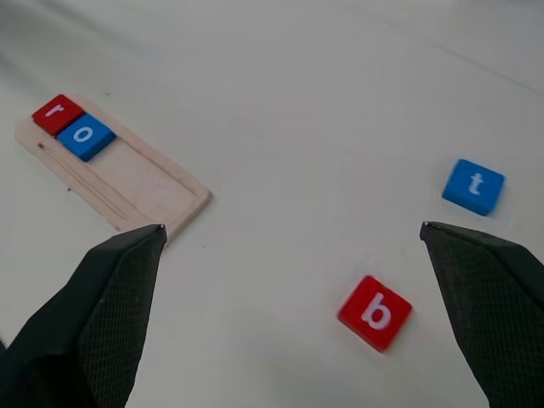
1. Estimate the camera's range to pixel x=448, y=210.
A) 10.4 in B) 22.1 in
A) 10.4 in
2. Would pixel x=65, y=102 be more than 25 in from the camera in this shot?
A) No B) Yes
A) No
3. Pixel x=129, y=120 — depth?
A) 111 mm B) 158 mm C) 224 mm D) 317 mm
D) 317 mm
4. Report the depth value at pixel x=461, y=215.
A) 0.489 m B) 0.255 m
B) 0.255 m
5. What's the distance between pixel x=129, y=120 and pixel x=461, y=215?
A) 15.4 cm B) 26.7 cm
B) 26.7 cm
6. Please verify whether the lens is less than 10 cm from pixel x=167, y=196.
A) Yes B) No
B) No
